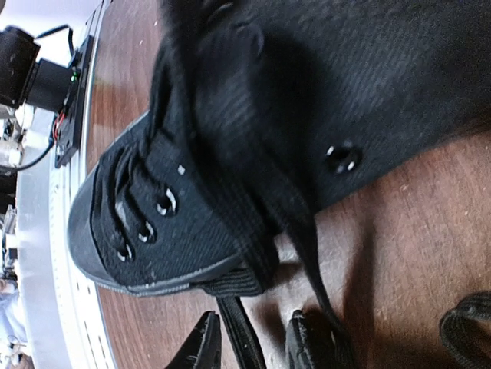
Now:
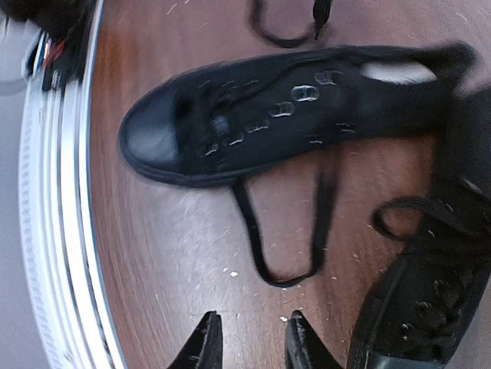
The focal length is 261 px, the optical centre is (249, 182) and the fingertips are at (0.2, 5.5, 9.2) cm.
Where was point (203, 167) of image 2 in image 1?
[136, 275]
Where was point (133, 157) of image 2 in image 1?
[77, 261]
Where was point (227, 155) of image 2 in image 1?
[150, 259]
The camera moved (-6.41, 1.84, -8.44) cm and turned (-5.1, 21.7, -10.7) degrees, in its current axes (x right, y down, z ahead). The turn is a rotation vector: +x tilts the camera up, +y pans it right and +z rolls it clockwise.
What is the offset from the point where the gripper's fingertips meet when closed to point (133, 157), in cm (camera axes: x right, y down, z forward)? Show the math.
Same point in image 1: (77, 261)
Lens distortion: too large to triangulate
Depth by eye ≈ 15.9 cm
Right of the camera ≈ -7.6 cm
Down from the camera ≈ -1.7 cm
Offset = (right, down, depth) - fingertips = (-7.6, -1.7, 15.9) - (0.2, 5.5, 9.2) = (-7.8, -7.2, 6.7) cm
Between the fingers? no
